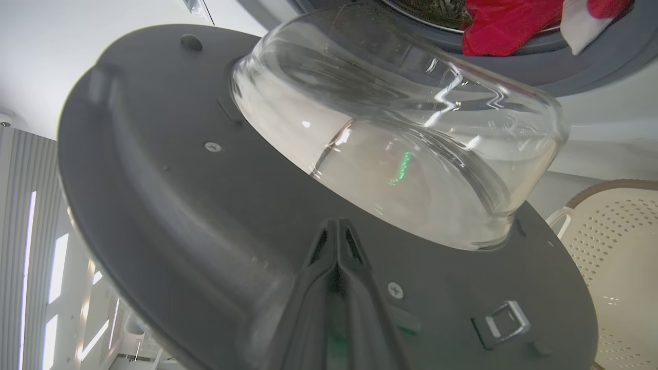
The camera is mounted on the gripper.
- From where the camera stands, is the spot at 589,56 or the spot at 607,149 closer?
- the spot at 589,56
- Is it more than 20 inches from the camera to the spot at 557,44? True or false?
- false
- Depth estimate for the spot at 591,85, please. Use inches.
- 9.7 inches
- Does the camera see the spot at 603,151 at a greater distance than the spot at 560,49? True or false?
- true
